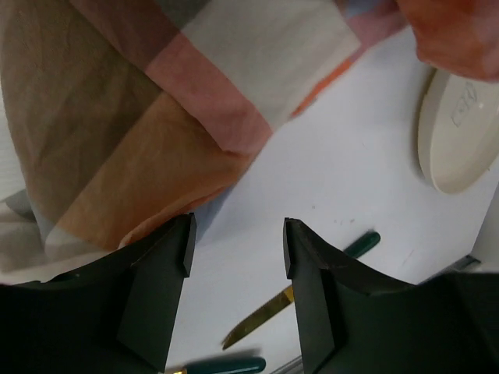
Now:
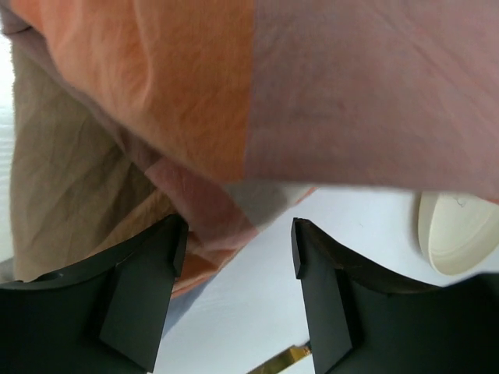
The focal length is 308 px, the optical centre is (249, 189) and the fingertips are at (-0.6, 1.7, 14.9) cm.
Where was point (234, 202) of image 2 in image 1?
[245, 97]
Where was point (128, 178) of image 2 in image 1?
[128, 84]
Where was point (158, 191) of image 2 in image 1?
[163, 94]
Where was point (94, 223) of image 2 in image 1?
[101, 133]
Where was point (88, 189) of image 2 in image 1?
[88, 98]
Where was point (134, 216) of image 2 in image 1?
[142, 125]
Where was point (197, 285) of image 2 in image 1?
[218, 195]
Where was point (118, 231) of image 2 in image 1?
[128, 141]
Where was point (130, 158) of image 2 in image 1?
[128, 59]
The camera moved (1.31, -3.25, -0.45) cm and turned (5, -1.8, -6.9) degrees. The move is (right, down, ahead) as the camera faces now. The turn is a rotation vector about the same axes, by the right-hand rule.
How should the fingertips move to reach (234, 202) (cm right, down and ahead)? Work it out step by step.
Match in image 1: (245, 97)
Lens distortion: small
Corrected for the turn = (245, 97) rotated by (-5, 1.8, 6.9) degrees = (264, 126)
Parallax in y = 126 − 202 = -76 px
Pixels from centre = 126 − 189 = -63 px
Depth = (focal length × move down − pixels from centre × move ahead) ÷ parallax = (308 × (-3.25) − (-63) × (-0.45)) ÷ (-76) = (-1001 − 28.35) ÷ (-76) = -1029.35 ÷ (-76) = 13.5 cm
Right of the camera = (x − centre x) × depth ÷ focal length = (234 − 249) × 13.5 ÷ 308 = -0.7 cm
Down from the camera = (y − centre y) × depth ÷ focal length = (202 − 189) × 13.5 ÷ 308 = 0.6 cm
Offset = (right, down, depth) − fingertips = (-0.7, 0.6, 13.5) − (-0.6, 1.7, 14.9) = (-0.1, -1.1, -1.4) cm
Is that point where the fingertips would close? maybe
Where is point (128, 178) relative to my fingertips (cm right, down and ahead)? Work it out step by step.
Match in image 1: (128, 84)
Lens distortion: small
Corrected for the turn = (128, 84) rotated by (-5, 1.8, 6.9) degrees = (153, 102)
Parallax in y = 102 − 178 = -76 px
Pixels from centre = 102 − 189 = -87 px
Depth = (focal length × move down − pixels from centre × move ahead) ÷ parallax = (308 × (-3.25) − (-87) × (-0.45)) ÷ (-76) = (-1001 − 39.15) ÷ (-76) = -1040.15 ÷ (-76) = 13.7 cm
Right of the camera = (x − centre x) × depth ÷ focal length = (128 − 249) × 13.7 ÷ 308 = -5.4 cm
Down from the camera = (y − centre y) × depth ÷ focal length = (178 − 189) × 13.7 ÷ 308 = -0.5 cm
Offset = (right, down, depth) − fingertips = (-5.4, -0.5, 13.7) − (-0.6, 1.7, 14.9) = (-4.8, -2.2, -1.2) cm
Is that point where the fingertips would close? no
